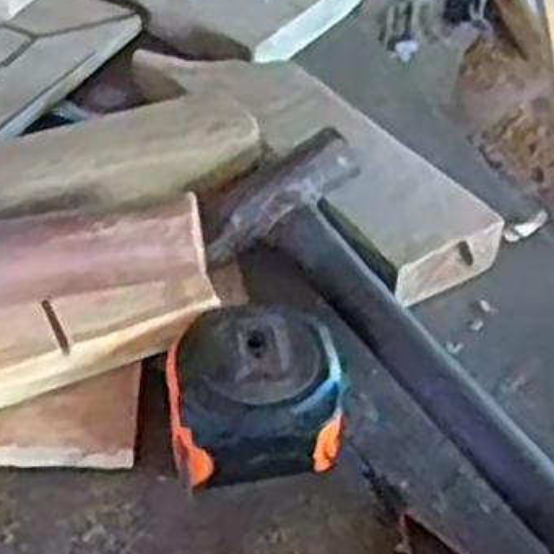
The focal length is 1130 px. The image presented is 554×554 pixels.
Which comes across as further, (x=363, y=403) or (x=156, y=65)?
(x=156, y=65)

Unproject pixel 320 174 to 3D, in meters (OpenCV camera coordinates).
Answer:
(0.018, -0.043, 0.474)

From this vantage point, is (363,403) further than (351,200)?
No

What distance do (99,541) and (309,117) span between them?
22.3 centimetres

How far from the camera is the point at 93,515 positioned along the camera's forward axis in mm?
406

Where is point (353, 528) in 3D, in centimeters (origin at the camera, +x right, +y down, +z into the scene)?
(2.7, 8.9, 40.5)

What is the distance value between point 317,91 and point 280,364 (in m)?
0.18

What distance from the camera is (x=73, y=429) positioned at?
414 millimetres

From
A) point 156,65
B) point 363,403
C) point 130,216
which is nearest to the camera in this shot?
point 130,216

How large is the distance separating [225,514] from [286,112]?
0.20 meters

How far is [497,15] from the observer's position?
1.89m

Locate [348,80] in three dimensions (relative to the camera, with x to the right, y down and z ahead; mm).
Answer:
(38, -105, 609)

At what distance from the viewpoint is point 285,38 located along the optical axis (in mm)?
607

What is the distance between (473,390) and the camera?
41.5cm

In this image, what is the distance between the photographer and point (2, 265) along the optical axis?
38.3 cm

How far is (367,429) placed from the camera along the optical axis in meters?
0.44

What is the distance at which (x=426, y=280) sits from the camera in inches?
18.82

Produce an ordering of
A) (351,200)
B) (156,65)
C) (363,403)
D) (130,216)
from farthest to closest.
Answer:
(156,65)
(351,200)
(363,403)
(130,216)

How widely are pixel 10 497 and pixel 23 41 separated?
10.67 inches

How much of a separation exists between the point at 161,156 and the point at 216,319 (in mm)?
88

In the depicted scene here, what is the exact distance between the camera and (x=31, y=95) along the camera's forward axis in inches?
21.51

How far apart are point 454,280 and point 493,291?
2.2cm

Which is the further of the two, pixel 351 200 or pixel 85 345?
pixel 351 200
